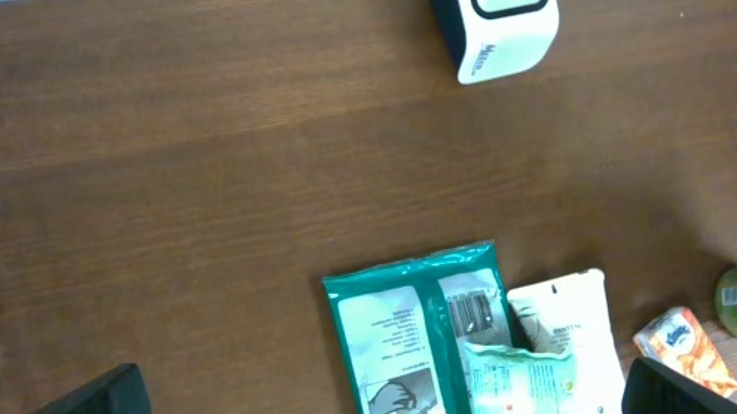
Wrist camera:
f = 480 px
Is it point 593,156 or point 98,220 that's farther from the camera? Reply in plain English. Point 593,156 is deeper.
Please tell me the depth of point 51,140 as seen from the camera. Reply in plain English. Maybe 37.7 cm.
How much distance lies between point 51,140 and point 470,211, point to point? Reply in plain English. Somewhere around 33.5 cm.
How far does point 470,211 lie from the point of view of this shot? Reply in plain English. I'd say 41.0 cm.
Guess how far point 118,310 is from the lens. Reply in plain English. The camera is 35.0 cm from point 118,310.
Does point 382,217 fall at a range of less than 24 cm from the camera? no
